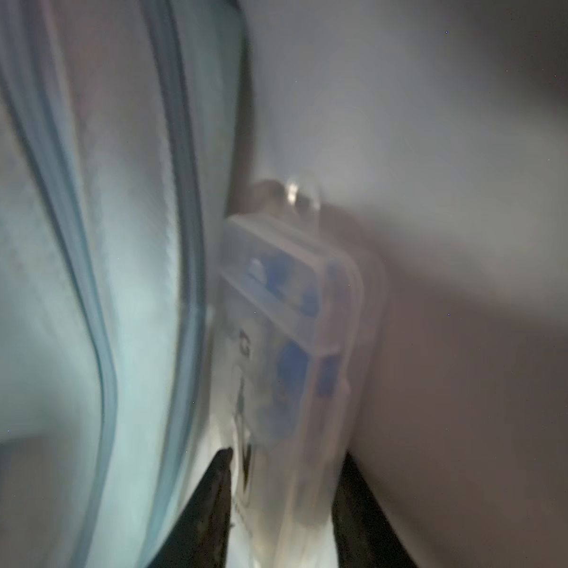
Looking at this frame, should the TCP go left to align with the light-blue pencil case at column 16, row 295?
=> Yep
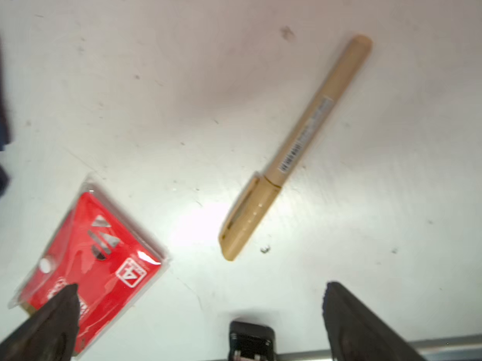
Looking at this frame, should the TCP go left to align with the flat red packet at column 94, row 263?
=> Yep
